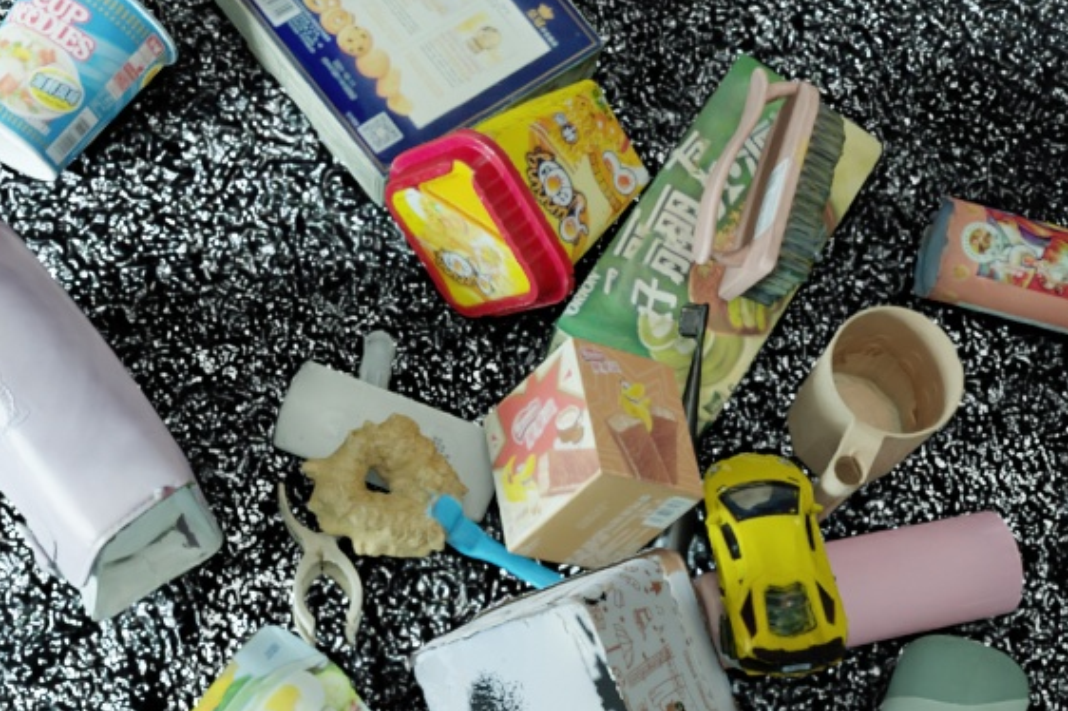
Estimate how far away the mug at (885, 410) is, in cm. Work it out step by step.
Edges: (794, 455), (943, 331)
True span across the line of sight ≈ 11.9 cm
Span in pixels = √((943 - 794)² + (455 - 331)²) = 194 px
Focal length ≈ 1740 px
Depth = focal length × true span / span in pixels = 1740 × 11.9 / 194 = 106.7 cm
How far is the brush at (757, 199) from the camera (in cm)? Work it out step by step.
Edges: (761, 66), (716, 306)
True span across the line of sight ≈ 14.9 cm
Span in pixels = √((761 - 716)² + (306 - 66)²) = 244 px
Depth = focal length × true span / span in pixels = 1740 × 14.9 / 244 = 106.3 cm
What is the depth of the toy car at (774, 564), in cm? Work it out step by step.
Edges: (753, 453), (788, 676)
True span across the line of sight ≈ 12.9 cm
Span in pixels = √((788 - 753)² + (676 - 453)²) = 226 px
Depth = focal length × true span / span in pixels = 1740 × 12.9 / 226 = 99.3 cm
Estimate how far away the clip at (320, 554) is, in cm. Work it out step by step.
Edges: (284, 485), (303, 636)
True span across the line of sight ≈ 8.9 cm
Span in pixels = √((303 - 284)² + (636 - 485)²) = 152 px
Depth = focal length × true span / span in pixels = 1740 × 8.9 / 152 = 101.9 cm
